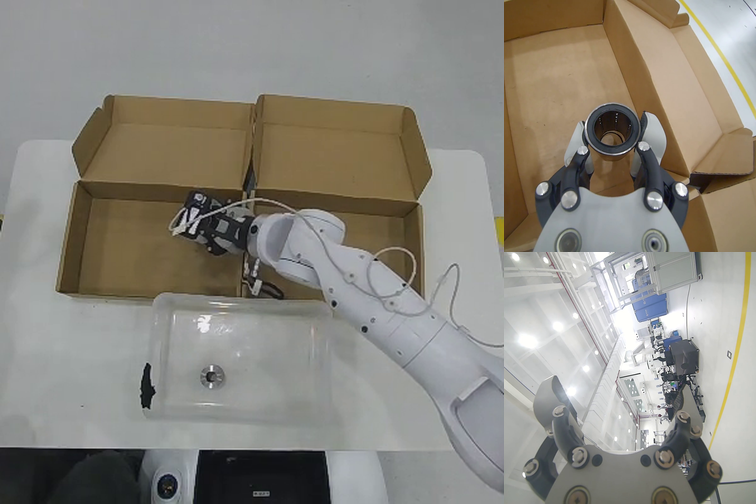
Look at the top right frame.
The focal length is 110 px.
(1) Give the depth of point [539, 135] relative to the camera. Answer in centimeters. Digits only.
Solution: 16.1
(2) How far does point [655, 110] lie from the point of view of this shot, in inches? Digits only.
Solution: 6.3
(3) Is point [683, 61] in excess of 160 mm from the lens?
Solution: Yes.
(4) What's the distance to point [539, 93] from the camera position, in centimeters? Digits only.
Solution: 17.0
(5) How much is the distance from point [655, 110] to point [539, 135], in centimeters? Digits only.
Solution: 17.7
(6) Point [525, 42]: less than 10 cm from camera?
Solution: No.
